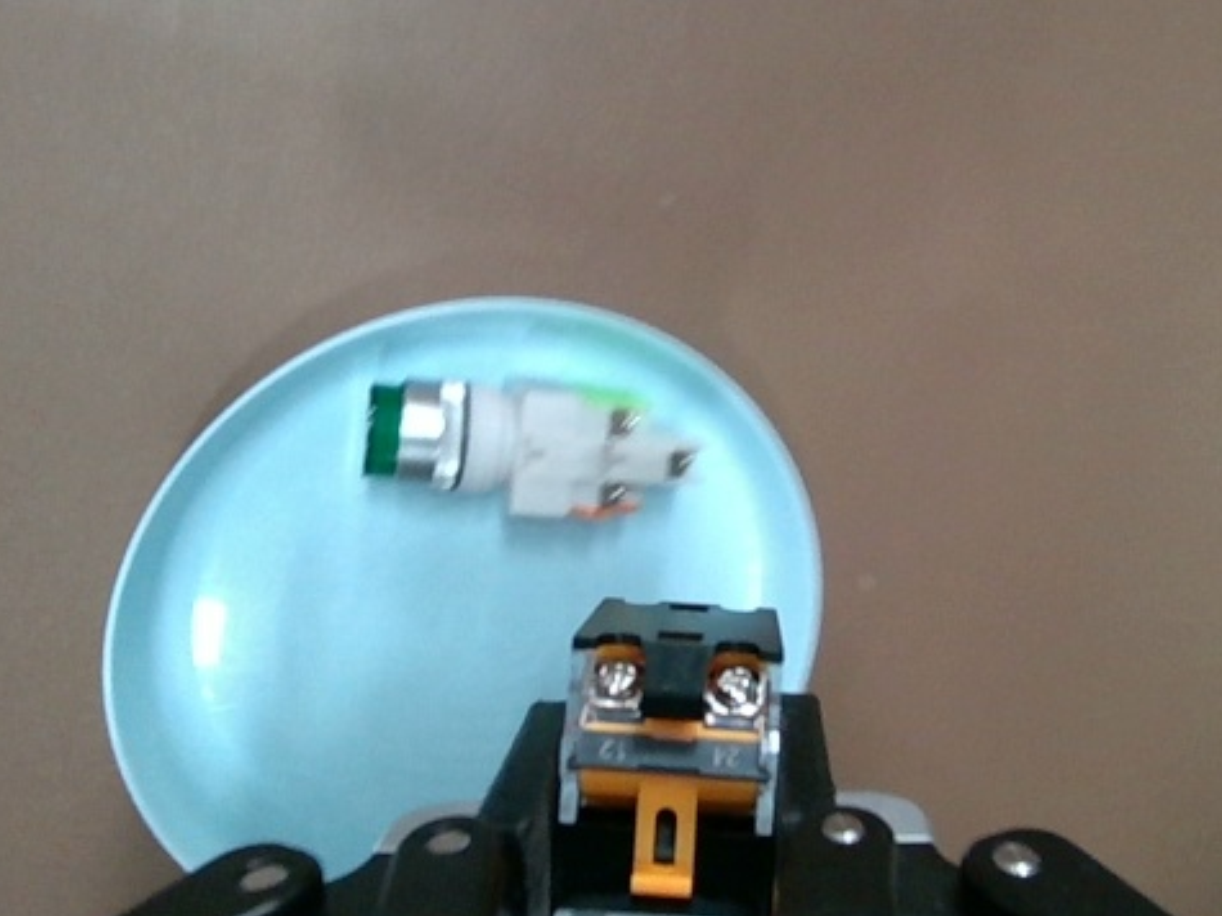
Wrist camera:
the component at x=577, y=451 measured width: 31 mm
physical length of the component at x=577, y=451: 80 mm
